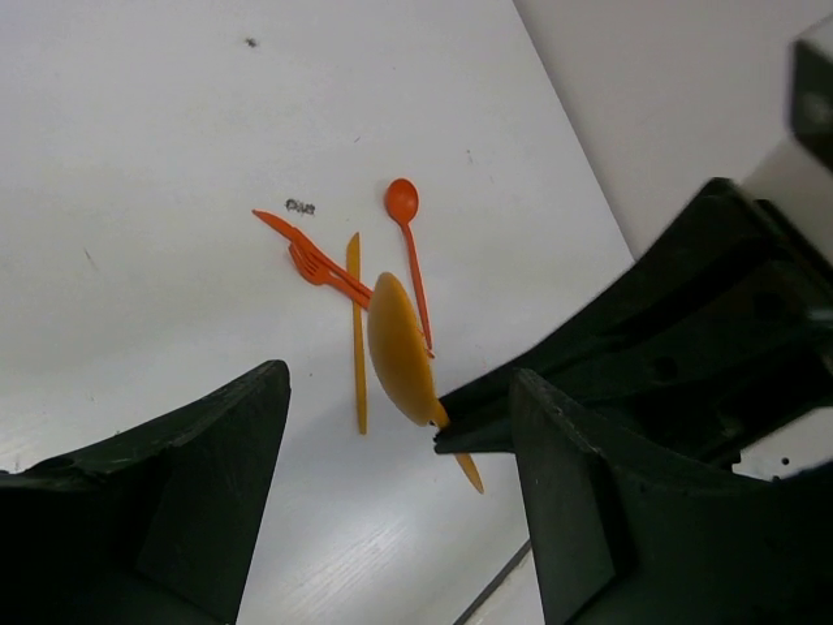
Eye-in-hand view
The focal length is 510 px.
Input: If a depth cutoff kept only the closer of the yellow spoon located at (395, 337) and the red-orange spoon located at (400, 195), would the yellow spoon located at (395, 337) be kept?
Output: Yes
Input: Suppose the red-orange spoon located at (400, 195) and the yellow spoon located at (395, 337) were aligned directly in front of the lens, one behind the other. Which would hide the other, the red-orange spoon located at (400, 195) or the yellow spoon located at (395, 337)?
Output: The yellow spoon
